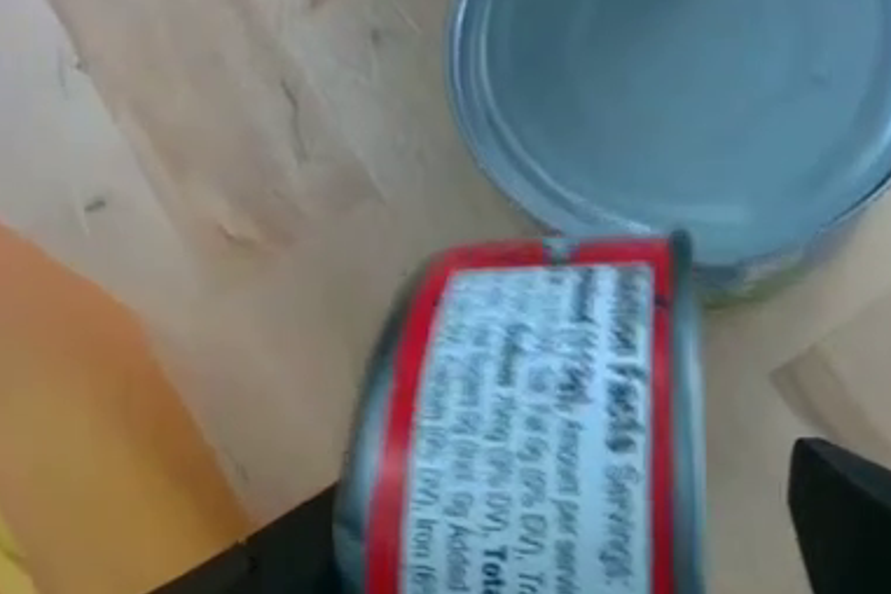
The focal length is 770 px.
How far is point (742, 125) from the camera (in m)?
0.123
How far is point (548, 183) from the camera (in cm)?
12.4
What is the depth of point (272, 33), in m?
0.180
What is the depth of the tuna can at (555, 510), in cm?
7.1
